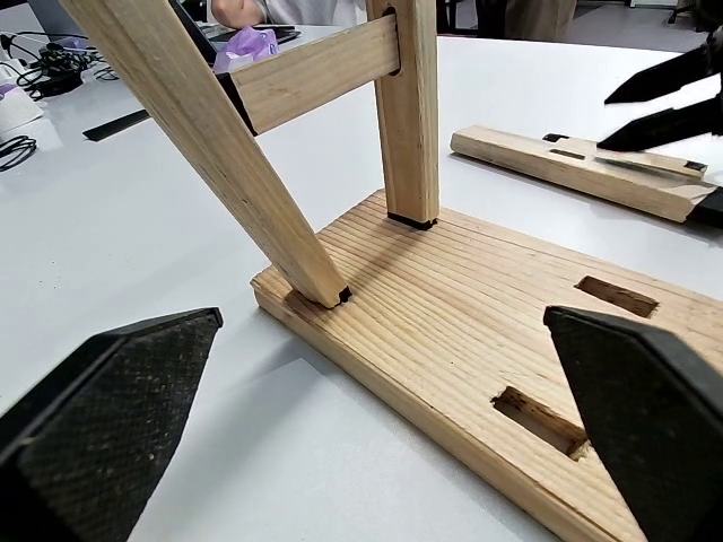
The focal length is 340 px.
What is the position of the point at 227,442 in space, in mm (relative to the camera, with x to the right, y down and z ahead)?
(-73, 77, 176)

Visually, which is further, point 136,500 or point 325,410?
point 325,410

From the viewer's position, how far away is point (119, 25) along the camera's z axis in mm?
97

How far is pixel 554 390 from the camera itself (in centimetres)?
14.8

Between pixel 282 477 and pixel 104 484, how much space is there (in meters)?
0.118

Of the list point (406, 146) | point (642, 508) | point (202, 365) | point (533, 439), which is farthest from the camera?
point (406, 146)

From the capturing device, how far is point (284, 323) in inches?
8.76

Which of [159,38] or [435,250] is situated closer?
[159,38]

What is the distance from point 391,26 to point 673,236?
0.234m

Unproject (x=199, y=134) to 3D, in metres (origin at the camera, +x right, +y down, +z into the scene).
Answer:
(-0.061, -0.056, 0.122)

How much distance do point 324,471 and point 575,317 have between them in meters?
0.130

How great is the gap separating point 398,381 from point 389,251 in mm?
100

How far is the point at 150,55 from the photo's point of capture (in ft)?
0.340

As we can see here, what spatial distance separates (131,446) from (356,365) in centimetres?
12.0

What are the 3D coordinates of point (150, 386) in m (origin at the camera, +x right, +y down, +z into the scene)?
(-0.044, 0.019, 0.069)

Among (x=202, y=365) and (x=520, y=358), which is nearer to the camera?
(x=202, y=365)

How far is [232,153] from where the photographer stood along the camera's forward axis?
0.429 ft

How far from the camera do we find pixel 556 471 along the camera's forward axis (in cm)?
12.6

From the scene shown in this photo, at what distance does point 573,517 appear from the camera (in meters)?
0.118

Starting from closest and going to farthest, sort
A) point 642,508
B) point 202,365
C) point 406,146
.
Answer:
point 642,508 → point 202,365 → point 406,146

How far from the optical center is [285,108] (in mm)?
149

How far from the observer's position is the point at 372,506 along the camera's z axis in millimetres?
147

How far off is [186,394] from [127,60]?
107mm
